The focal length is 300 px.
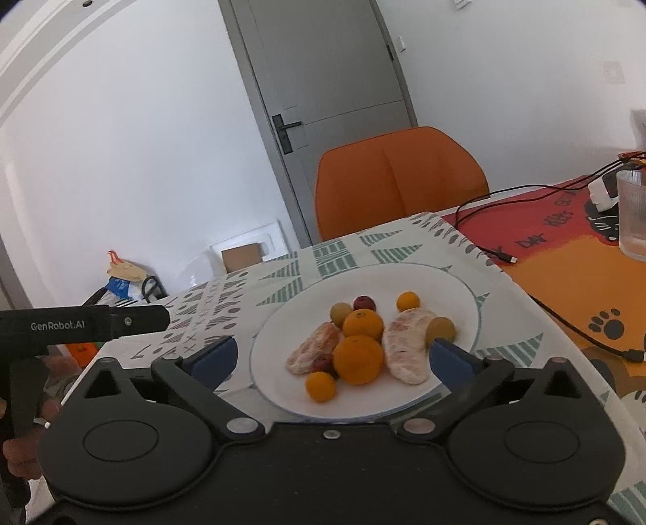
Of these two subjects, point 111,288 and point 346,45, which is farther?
point 111,288

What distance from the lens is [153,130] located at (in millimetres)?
1449

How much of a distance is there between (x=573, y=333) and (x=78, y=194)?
2.437 metres

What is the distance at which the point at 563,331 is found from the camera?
0.207 metres

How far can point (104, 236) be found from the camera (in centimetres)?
164.0

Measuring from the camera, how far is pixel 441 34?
900mm

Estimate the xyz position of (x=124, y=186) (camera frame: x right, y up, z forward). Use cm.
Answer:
(-133.5, 51.6, 154.8)

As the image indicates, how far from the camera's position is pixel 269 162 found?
1614 millimetres

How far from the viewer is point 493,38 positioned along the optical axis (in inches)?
25.46

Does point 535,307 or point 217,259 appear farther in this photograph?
point 217,259

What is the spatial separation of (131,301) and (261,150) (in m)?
1.236

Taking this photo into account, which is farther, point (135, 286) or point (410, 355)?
point (135, 286)

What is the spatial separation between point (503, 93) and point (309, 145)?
3.578ft

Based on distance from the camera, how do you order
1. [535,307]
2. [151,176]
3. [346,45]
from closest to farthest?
1. [535,307]
2. [346,45]
3. [151,176]

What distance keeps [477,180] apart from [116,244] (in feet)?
6.888

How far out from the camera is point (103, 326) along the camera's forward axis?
139 mm

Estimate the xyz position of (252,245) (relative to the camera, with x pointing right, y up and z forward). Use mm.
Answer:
(-472, 131, 1752)

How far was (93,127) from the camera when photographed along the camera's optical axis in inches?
53.30

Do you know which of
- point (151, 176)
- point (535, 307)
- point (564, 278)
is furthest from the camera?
point (151, 176)

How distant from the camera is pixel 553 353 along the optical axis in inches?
7.27

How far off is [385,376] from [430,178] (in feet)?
2.206

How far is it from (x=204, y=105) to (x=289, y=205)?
0.801 m

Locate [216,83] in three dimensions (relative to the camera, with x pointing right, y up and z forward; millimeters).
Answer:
(-662, 1045, 1396)
